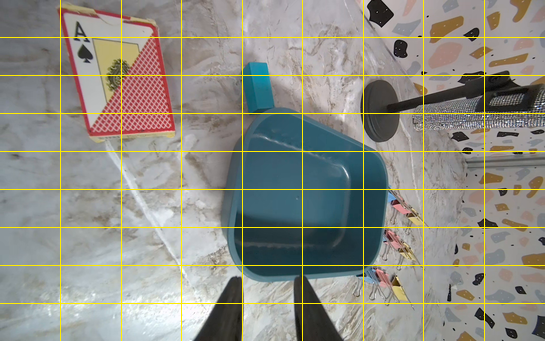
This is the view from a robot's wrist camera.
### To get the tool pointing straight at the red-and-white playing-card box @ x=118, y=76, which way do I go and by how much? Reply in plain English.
128 mm to the left and 86 mm up, then it's aligned.

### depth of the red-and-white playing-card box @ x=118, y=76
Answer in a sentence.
It's about 162 mm away.

